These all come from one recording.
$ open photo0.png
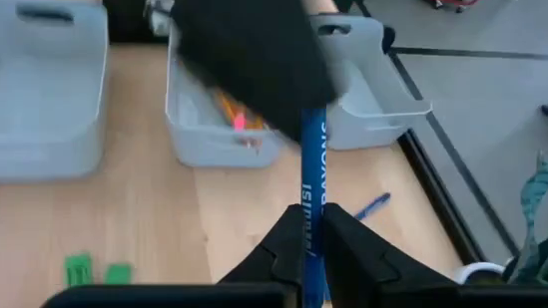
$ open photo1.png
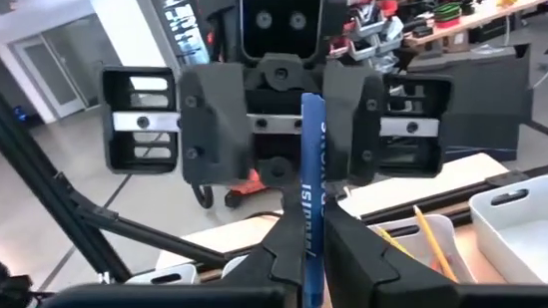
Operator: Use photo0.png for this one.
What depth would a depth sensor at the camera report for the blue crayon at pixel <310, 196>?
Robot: The photo places the blue crayon at pixel <310, 196> at a depth of 0.102 m.
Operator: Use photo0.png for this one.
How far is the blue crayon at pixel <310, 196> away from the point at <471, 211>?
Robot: The real-world distance between the blue crayon at pixel <310, 196> and the point at <471, 211> is approximately 1.766 m.
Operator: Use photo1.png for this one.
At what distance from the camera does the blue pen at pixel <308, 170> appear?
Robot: The blue pen at pixel <308, 170> is at a depth of 0.100 m.
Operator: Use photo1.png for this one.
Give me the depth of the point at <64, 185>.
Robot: From the lens, the point at <64, 185> is about 0.480 m away.
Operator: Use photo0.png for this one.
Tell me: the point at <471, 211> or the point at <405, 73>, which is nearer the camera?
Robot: Measured from the camera, the closer of the point at <471, 211> and the point at <405, 73> is the point at <471, 211>.
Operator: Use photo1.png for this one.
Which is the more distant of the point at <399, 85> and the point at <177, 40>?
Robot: Of the point at <399, 85> and the point at <177, 40>, the one with the larger depth is the point at <177, 40>.
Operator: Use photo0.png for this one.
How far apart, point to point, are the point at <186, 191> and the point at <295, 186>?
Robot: As the crow flies, the point at <186, 191> to the point at <295, 186> is 0.130 m.
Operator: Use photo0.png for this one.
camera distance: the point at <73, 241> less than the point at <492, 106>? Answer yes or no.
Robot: yes
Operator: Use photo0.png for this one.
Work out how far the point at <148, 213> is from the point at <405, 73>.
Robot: distance from the point at <148, 213> to the point at <405, 73> is roughly 2.089 m
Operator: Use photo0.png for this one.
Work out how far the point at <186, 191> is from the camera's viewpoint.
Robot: Measured from the camera, the point at <186, 191> is 0.361 m away.
